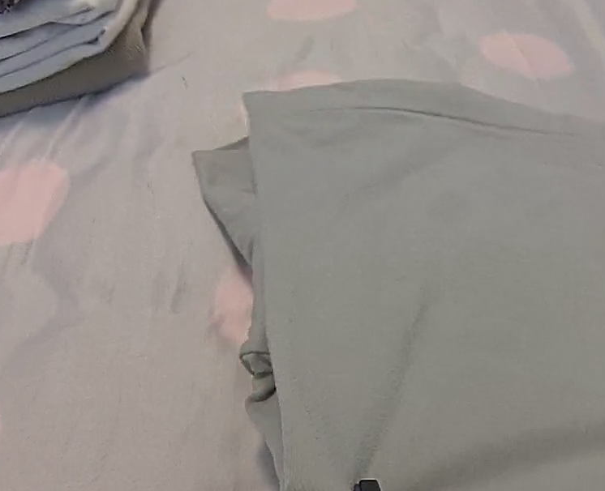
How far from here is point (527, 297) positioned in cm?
22.2

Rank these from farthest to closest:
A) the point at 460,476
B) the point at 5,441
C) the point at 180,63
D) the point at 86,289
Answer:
1. the point at 180,63
2. the point at 86,289
3. the point at 5,441
4. the point at 460,476

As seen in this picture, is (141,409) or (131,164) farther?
(131,164)

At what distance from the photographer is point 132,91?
395mm

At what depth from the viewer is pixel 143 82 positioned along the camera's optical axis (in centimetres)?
40.1

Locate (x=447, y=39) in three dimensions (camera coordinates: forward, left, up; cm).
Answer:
(43.2, -10.5, 15.9)

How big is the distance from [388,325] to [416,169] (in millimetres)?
92

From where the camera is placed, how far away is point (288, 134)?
0.979ft

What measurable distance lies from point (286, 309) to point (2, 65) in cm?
29.1

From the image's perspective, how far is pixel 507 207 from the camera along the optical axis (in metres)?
0.257

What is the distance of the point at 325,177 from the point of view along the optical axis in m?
0.273

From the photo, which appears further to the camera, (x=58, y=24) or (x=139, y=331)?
(x=58, y=24)

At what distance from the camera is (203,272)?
286 mm

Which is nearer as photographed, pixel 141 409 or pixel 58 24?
pixel 141 409

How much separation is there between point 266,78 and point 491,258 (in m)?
0.221

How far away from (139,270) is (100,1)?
0.184 metres

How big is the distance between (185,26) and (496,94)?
0.793ft

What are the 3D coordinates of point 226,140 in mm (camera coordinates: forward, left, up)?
(352, 44, 62)

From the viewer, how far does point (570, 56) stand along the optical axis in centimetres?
42.3

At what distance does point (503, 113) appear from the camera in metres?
0.315

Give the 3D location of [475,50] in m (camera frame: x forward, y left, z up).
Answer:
(0.421, -0.123, 0.148)

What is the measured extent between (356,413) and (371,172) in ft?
0.403

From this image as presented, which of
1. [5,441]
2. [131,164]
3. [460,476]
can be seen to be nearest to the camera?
[460,476]
